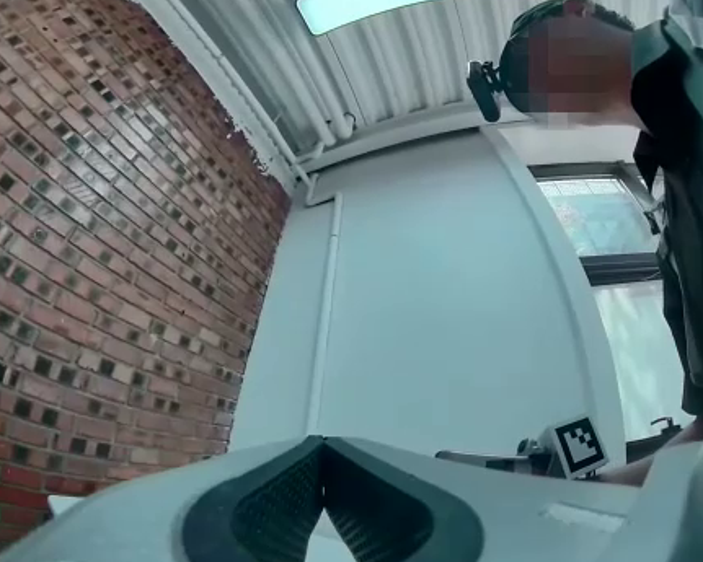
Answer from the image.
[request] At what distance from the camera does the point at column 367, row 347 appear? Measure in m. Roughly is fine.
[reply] 0.88 m
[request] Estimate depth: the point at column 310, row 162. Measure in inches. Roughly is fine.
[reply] 66 in
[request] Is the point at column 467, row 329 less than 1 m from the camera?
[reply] yes
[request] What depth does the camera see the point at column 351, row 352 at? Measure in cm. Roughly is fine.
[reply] 89 cm
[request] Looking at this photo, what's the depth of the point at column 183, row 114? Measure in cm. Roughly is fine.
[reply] 85 cm
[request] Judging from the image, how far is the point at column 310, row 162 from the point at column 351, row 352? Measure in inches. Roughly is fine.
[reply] 55 in
